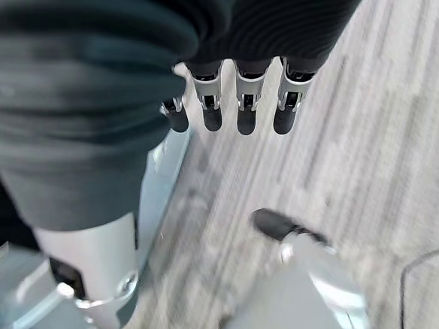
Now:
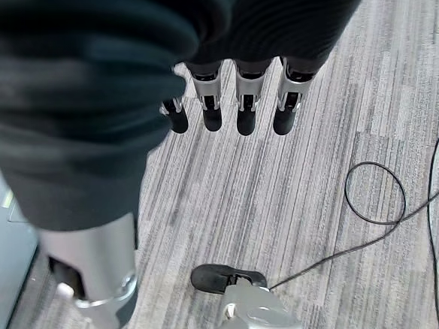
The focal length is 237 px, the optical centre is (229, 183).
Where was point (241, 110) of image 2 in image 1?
on the gripper
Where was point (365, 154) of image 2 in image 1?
out of view
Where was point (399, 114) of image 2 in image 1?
out of view
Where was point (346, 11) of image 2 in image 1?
on the gripper
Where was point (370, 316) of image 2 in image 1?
out of view
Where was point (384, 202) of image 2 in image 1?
out of view
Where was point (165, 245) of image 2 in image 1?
[315, 208]
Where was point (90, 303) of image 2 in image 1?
on the gripper
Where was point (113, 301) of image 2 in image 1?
on the gripper
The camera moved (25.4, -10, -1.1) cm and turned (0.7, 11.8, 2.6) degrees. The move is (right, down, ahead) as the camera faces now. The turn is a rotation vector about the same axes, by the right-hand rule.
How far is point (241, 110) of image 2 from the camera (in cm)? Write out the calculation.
In image 1: it moves with the camera, so can't triangulate
Depth: about 17.3 cm
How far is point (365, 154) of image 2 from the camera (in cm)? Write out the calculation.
In image 1: out of view, so can't triangulate
Depth: about 62.6 cm
